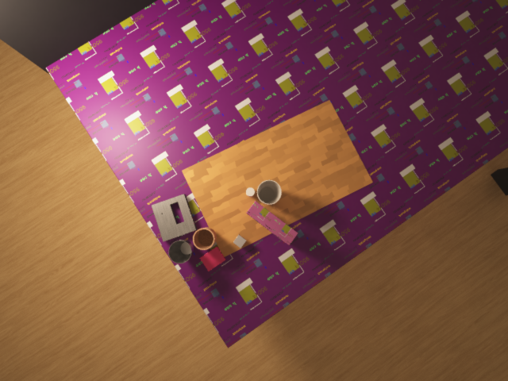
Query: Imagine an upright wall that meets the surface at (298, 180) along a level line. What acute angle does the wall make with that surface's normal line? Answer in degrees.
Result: ~0 degrees
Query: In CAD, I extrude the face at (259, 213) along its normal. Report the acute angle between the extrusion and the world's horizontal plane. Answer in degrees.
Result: ~90 degrees
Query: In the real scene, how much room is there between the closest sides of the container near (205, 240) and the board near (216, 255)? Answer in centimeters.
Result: ~1cm
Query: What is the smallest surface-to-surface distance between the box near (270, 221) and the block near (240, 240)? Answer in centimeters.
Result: ~7cm
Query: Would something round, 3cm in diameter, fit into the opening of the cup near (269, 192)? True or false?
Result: true
